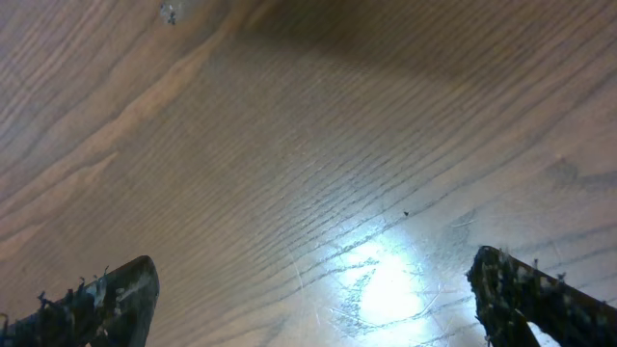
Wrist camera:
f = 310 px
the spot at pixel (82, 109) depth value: 23.9 centimetres
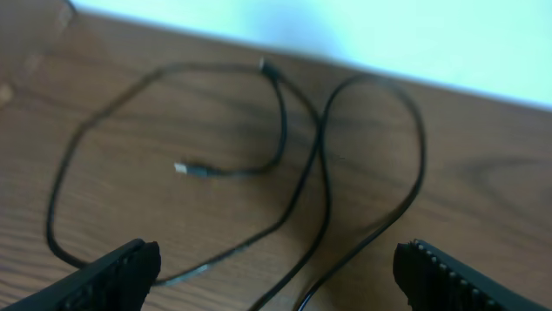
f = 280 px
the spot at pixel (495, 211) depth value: 26.8 centimetres
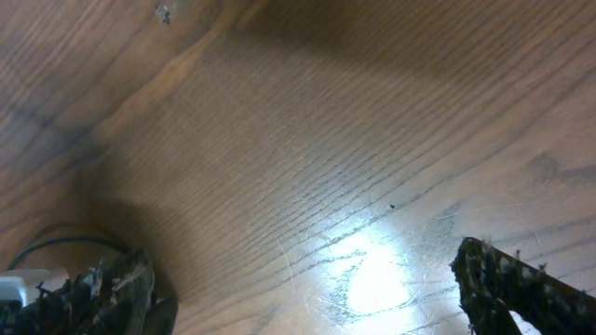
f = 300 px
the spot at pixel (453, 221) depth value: 20.4 centimetres
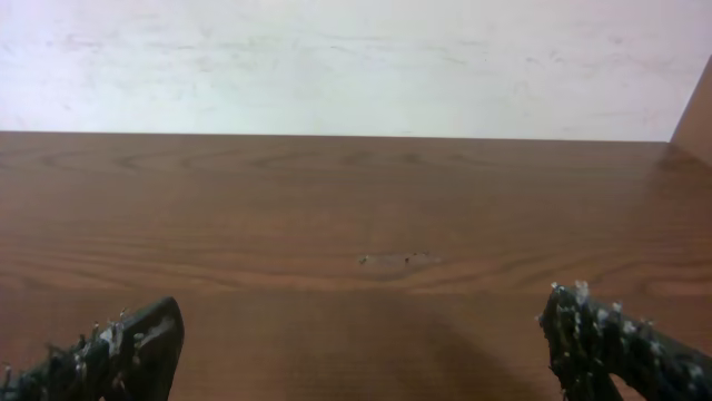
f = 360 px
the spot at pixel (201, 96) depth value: 57.1 centimetres
